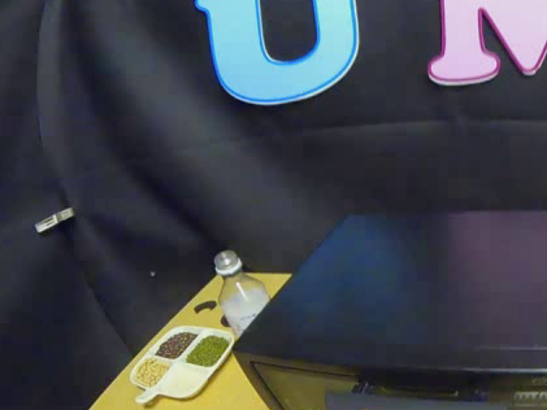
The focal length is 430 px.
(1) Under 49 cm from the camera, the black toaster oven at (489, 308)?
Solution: Yes
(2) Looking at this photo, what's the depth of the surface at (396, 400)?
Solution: About 21 cm
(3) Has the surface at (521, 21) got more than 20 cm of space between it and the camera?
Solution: Yes
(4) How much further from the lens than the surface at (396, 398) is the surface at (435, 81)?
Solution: About 39 cm
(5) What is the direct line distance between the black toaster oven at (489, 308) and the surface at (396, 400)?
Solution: About 9 cm
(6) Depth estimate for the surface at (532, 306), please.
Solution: About 22 cm
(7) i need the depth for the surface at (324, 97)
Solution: About 70 cm
